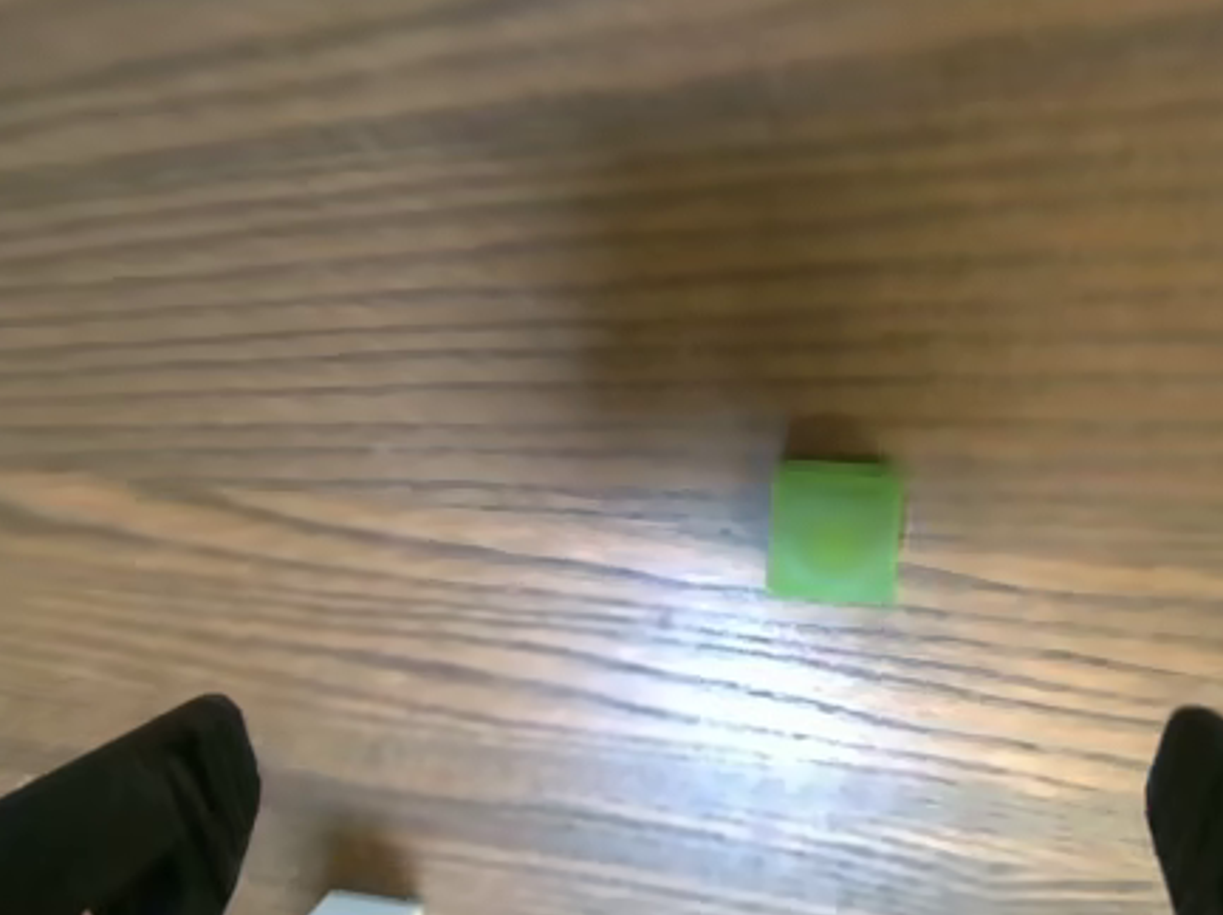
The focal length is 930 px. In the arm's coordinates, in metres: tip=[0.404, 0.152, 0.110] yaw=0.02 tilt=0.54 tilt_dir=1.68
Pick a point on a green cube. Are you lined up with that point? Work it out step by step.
Green cube: at (834, 501)
Where the gripper would land: (768, 574)
Gap right in the picture: about 0.014 m
Gap up in the picture: about 0.016 m
Picture right, in the arm's axes = (cos(yaw), sin(yaw)) = (cos(0.02), sin(0.02)) = (1.000, 0.020)
Picture up, in the arm's axes = (-sin(yaw), cos(yaw)) = (-0.020, 1.000)
Move = gap right * picture right + gap up * picture up = 0.014 * (1.000, 0.020) + 0.016 * (-0.020, 1.000) = (0.014, 0.016) m
New position = tip + move = (0.404, 0.152) + (0.014, 0.016) = (0.418, 0.168) m
Length of the move = sqrt(0.014^2 + 0.016^2) = 0.021 m
Lined up (within 0.02 m)? 0.021 >= 0.02, so no
